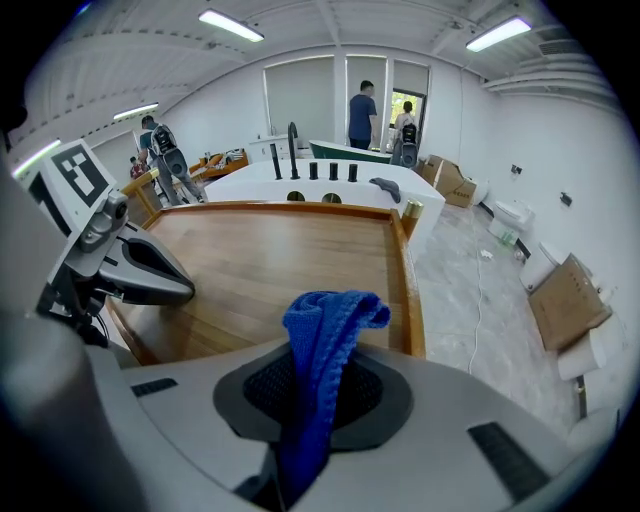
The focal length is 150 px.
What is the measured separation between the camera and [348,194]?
727 mm

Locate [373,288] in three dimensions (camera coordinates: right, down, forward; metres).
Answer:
(0.057, 0.024, 0.147)

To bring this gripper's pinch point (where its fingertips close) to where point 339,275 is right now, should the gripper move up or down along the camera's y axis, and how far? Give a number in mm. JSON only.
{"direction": "up", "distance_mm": 41}

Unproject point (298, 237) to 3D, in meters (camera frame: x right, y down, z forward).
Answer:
(-0.026, -0.038, 0.210)

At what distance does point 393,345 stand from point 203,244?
29.2 centimetres

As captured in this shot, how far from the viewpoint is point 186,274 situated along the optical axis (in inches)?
5.98

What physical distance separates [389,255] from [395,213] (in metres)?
0.08

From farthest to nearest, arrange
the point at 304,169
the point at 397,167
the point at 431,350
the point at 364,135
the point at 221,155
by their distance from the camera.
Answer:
the point at 221,155
the point at 364,135
the point at 397,167
the point at 304,169
the point at 431,350

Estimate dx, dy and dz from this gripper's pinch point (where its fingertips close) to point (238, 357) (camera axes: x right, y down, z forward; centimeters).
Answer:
(-3.4, -0.4, -3.9)

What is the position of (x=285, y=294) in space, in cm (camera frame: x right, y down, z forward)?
(-3.2, 3.1, 15.0)

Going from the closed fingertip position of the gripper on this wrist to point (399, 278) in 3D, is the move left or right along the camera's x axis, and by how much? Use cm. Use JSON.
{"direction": "right", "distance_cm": 9.4}

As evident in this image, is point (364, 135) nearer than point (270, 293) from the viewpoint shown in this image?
No

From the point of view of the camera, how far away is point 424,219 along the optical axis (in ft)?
2.29

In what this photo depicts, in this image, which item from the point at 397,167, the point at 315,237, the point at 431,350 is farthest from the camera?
the point at 397,167

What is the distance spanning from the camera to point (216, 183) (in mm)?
891

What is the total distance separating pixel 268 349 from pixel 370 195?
2.589 ft

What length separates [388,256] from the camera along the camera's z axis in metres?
0.17

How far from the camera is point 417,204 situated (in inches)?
6.63

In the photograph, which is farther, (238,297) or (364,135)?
(364,135)

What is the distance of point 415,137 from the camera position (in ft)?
6.50

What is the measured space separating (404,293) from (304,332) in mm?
101

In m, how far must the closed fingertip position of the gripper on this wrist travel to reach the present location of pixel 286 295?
0.05

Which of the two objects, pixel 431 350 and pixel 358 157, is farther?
pixel 358 157

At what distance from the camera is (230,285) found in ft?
0.53

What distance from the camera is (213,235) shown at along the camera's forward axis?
23.2 cm

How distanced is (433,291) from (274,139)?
143.07 inches

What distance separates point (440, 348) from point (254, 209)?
1068 millimetres
